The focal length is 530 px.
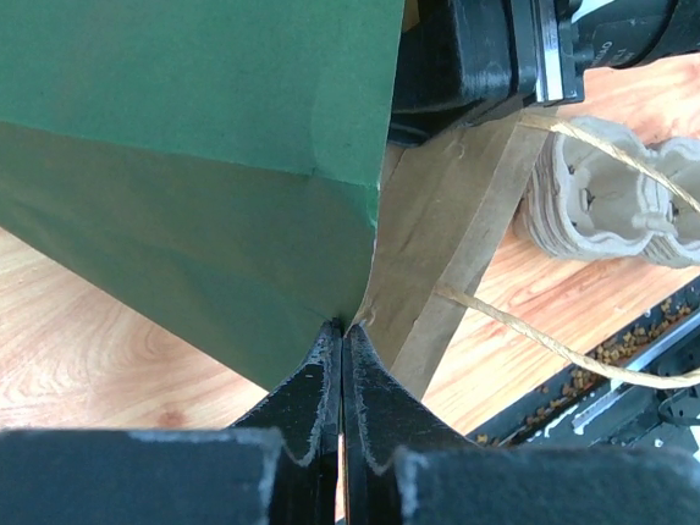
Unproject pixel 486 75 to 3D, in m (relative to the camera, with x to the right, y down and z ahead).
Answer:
(0.030, -0.042, 0.117)

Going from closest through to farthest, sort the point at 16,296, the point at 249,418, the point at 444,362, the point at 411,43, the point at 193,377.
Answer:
the point at 249,418 → the point at 411,43 → the point at 16,296 → the point at 193,377 → the point at 444,362

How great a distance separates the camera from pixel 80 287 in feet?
1.021

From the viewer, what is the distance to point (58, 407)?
0.300 metres

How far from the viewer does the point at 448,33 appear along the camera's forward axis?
0.390 feet

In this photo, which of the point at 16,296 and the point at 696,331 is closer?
the point at 16,296

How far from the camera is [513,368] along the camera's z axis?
1.434ft

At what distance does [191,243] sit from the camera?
14.4 cm

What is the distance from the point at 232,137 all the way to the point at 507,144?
0.092 metres

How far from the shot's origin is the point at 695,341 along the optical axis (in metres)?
0.526

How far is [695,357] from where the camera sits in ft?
1.707

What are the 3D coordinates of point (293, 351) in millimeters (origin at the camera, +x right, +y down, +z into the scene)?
(-16, 26, 153)

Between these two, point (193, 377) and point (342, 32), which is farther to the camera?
point (193, 377)

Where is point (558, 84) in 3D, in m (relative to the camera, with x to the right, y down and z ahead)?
(0.048, -0.041, 0.122)

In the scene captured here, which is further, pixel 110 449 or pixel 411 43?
pixel 411 43

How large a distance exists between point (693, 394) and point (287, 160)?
0.552 meters

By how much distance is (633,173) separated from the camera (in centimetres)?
41.8

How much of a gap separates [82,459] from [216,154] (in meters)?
0.093

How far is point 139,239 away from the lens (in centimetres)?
15.8

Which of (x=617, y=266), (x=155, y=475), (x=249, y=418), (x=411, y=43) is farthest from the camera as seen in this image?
(x=617, y=266)

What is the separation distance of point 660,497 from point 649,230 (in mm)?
430

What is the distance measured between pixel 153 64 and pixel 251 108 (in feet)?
0.113
